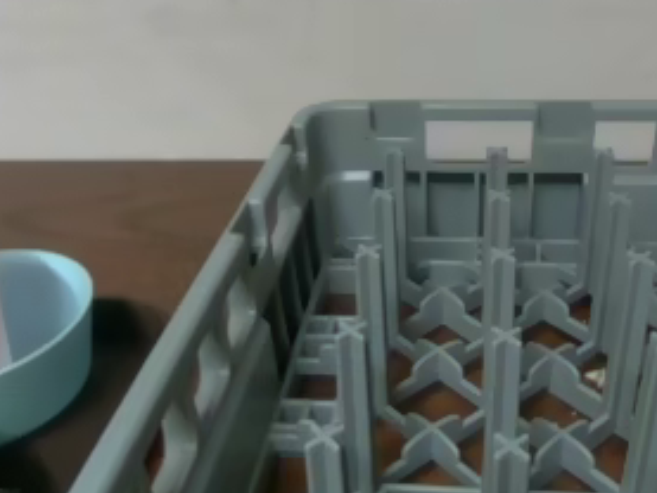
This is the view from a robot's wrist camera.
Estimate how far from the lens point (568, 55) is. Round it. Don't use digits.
fifty-six centimetres
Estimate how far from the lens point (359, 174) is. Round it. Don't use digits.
forty-six centimetres
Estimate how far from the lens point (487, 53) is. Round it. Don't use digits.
fifty-seven centimetres
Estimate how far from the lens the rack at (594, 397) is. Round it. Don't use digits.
thirty-four centimetres
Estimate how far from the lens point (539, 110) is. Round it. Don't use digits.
forty-three centimetres
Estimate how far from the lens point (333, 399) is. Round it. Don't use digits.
thirty-six centimetres
